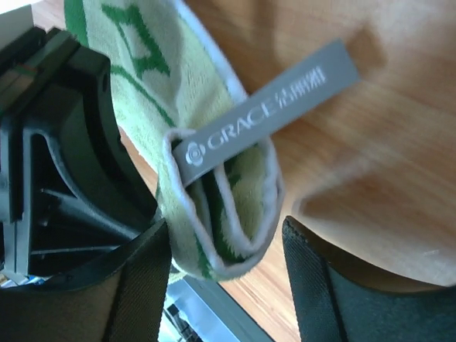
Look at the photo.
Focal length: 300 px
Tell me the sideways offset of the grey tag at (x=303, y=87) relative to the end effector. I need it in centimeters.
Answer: Around 2.3 cm to the right.
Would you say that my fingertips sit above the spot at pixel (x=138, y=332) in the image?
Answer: Yes.
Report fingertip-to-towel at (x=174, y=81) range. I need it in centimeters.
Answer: The fingertips are 7.3 cm from the towel at (x=174, y=81).
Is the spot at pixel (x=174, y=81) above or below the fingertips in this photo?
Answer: The spot at pixel (x=174, y=81) appears above the fingertips in the photo.
